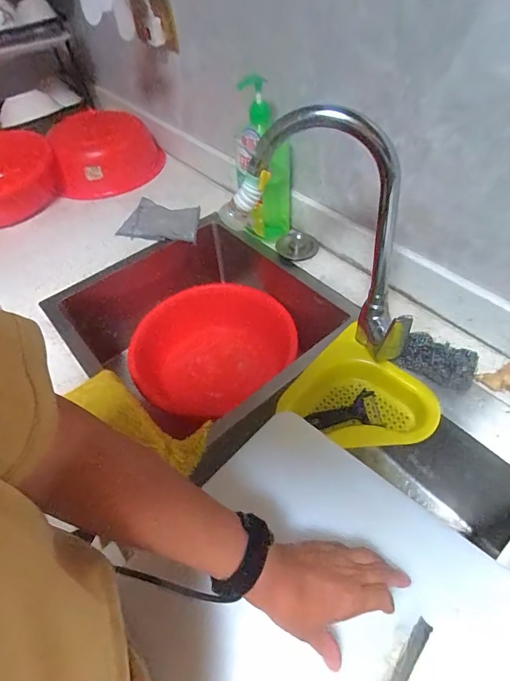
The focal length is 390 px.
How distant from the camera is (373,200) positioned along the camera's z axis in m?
0.657

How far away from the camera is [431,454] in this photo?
0.626 m

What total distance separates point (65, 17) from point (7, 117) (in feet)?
1.130

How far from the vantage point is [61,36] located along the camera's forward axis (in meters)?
1.161

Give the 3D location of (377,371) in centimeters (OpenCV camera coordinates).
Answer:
(18.8, 4.7, 59.5)

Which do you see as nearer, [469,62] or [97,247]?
[469,62]

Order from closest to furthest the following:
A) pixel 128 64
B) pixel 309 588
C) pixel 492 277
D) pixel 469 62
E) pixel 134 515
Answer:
pixel 134 515 < pixel 309 588 < pixel 469 62 < pixel 492 277 < pixel 128 64

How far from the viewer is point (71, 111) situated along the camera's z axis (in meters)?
1.265

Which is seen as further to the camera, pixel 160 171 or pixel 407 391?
pixel 160 171

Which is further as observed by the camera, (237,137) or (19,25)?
(19,25)

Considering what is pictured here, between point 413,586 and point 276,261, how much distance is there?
0.594 metres

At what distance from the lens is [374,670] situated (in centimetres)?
36.9

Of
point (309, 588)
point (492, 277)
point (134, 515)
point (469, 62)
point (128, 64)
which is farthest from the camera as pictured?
point (128, 64)

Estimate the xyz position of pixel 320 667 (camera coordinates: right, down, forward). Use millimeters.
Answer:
(63, 316, 376)

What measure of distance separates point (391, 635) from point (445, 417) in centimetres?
27.4

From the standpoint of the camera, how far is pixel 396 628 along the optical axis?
392 millimetres

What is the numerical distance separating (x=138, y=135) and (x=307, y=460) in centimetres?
112.2

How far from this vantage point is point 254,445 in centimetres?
51.2

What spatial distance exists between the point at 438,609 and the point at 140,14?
3.995ft

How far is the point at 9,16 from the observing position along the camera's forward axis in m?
1.097

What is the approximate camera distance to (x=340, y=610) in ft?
1.158

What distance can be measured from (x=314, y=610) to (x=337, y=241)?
647 millimetres

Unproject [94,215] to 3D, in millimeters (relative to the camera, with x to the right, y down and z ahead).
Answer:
(-399, -311, 967)
